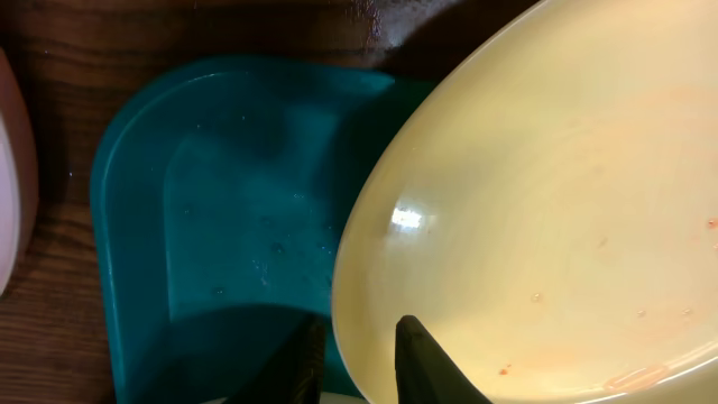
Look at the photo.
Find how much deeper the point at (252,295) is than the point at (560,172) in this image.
3 cm
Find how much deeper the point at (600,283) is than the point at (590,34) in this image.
4 cm
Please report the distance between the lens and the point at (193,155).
11 cm
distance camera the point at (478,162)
10 cm
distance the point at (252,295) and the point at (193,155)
6 cm
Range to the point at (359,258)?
11 cm
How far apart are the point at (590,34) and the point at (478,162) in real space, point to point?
4 cm
